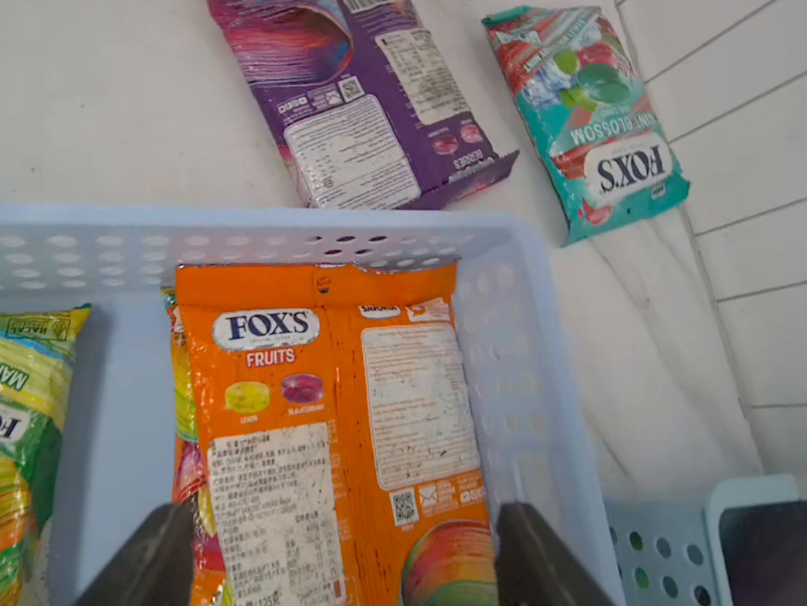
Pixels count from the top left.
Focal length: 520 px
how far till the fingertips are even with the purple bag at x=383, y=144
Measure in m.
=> 0.224 m
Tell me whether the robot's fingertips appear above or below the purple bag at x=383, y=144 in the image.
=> Below
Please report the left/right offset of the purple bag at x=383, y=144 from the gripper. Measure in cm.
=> Right 1.9 cm
